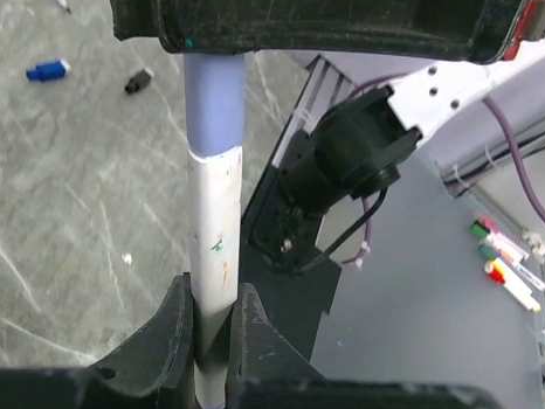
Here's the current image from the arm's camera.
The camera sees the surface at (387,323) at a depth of 51.6 cm.
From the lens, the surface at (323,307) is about 46.5 cm away.
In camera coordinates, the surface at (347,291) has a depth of 50.2 cm.
